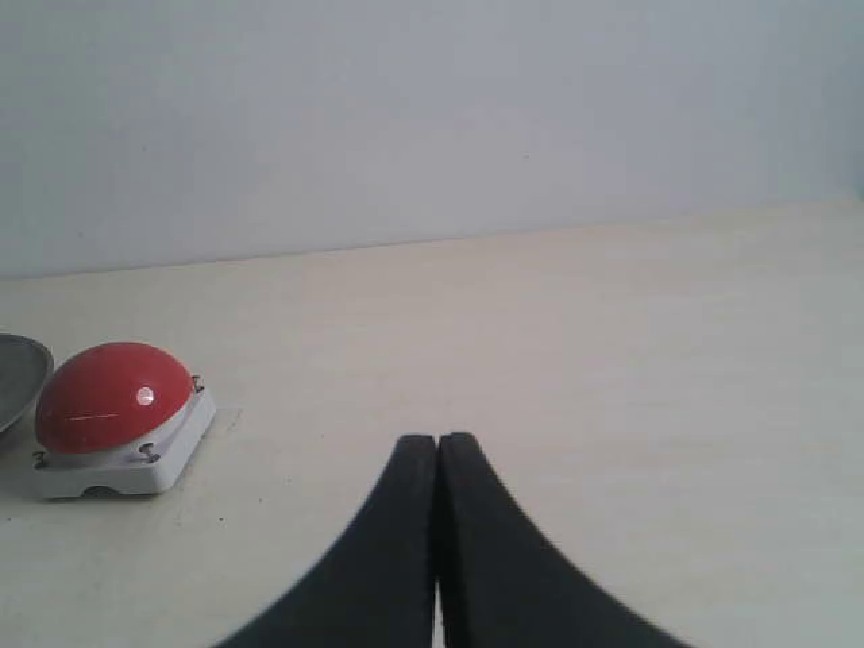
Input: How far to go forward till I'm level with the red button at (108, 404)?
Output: 242 mm.
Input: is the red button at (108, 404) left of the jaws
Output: Yep.
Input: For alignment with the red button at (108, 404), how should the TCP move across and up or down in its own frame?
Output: Left 184 mm and down 119 mm.
